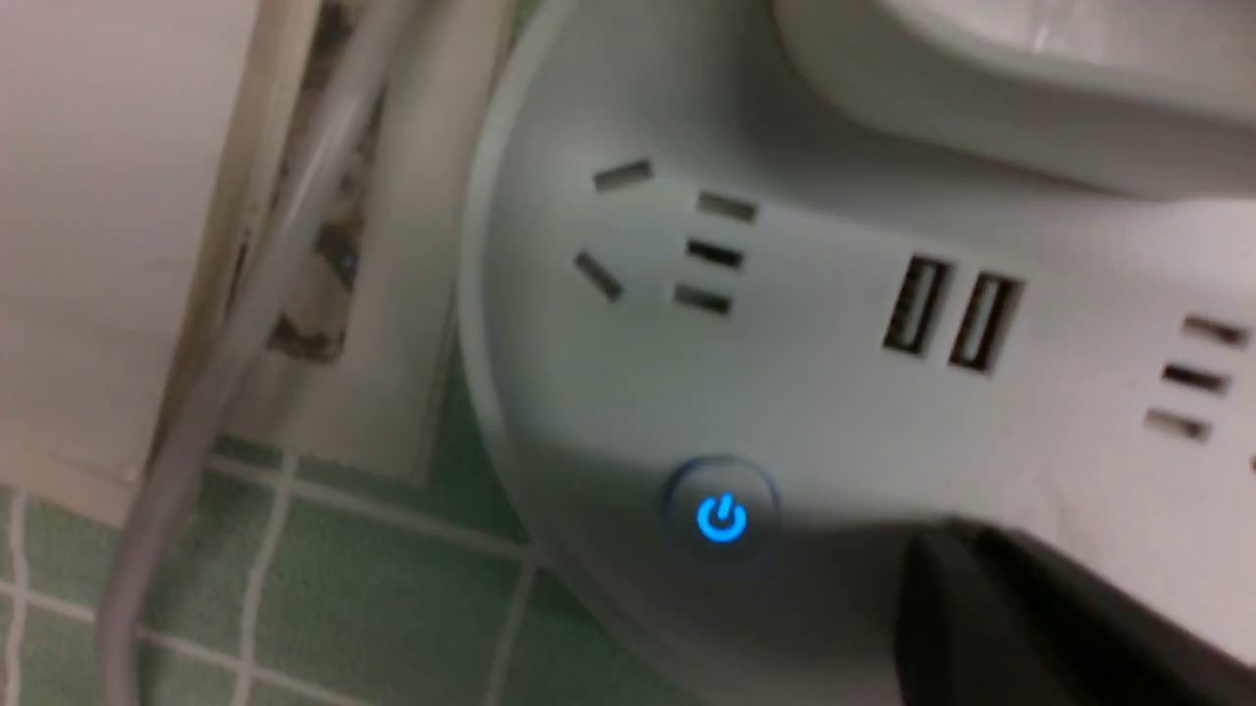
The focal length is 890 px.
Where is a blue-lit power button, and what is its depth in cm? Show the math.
Pixel: (721, 493)
Edge pixels: (664, 508), (777, 508)
Apparent size = 777 - 664 = 113 px
Physical size ≈ 1.8 cm
Distance from the camera = focal length · physical size / apparent size = 890 · 1.8 / 113 = 14.2 cm
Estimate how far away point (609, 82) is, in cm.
13.4
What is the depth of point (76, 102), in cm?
14.4
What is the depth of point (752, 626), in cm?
14.7
